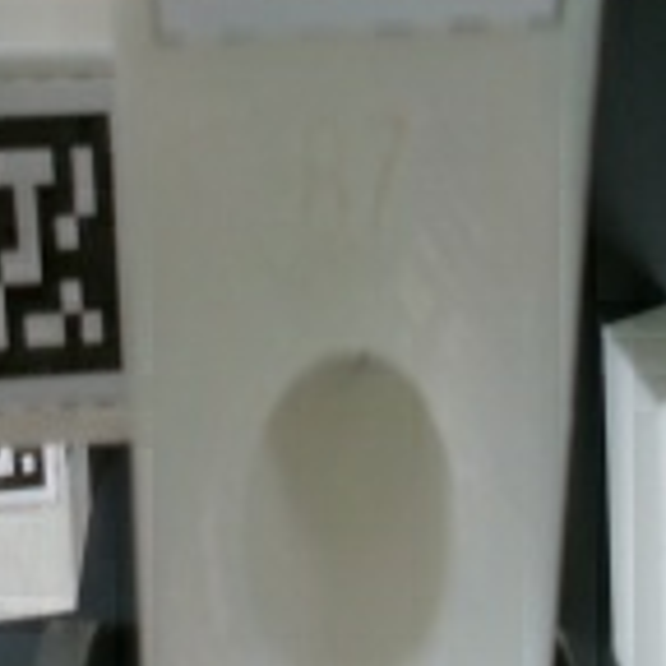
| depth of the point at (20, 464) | 168 mm |
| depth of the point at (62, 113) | 82 mm |
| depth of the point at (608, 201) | 208 mm |
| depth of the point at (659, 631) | 205 mm |
